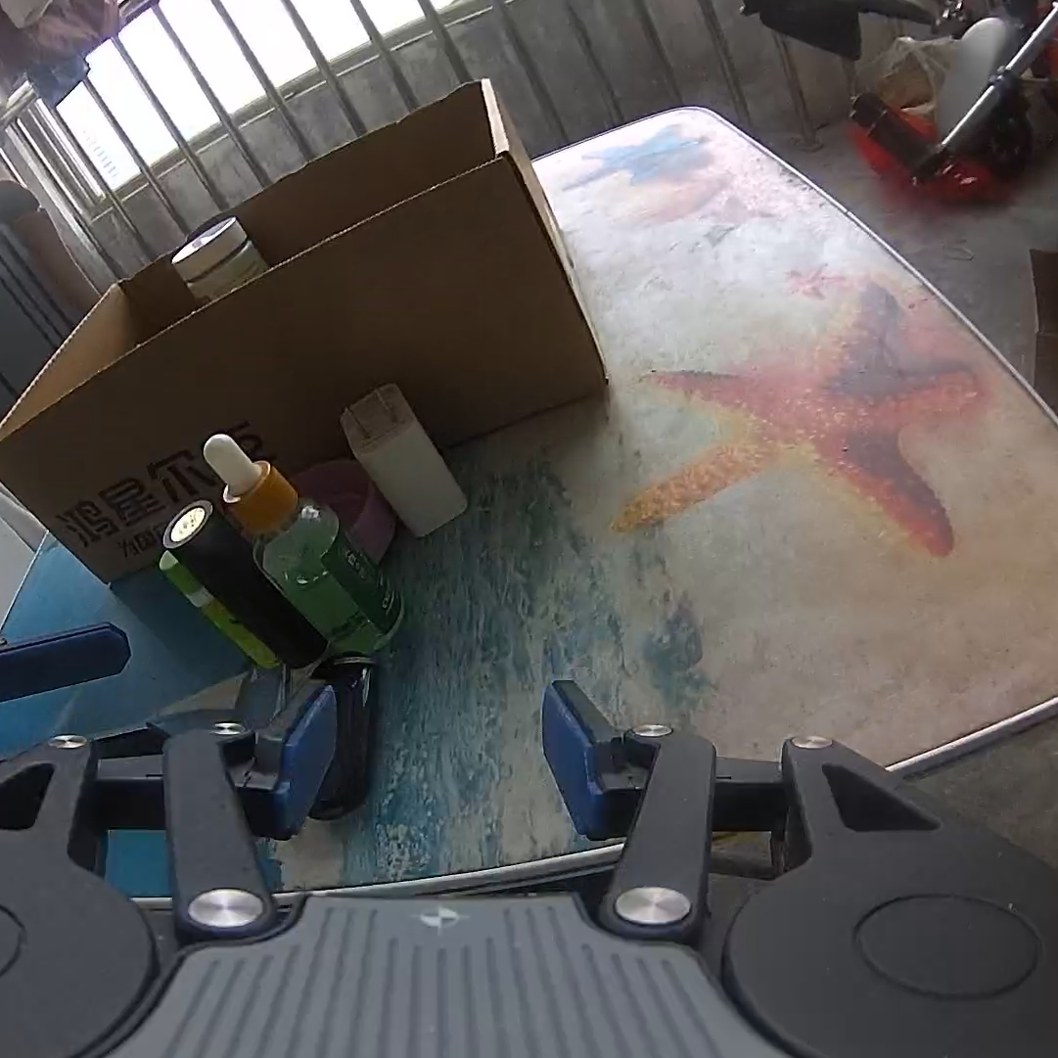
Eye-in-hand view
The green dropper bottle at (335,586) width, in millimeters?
31mm

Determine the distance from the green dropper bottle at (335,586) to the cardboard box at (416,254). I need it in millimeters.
128mm

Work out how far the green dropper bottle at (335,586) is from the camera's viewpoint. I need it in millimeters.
243mm

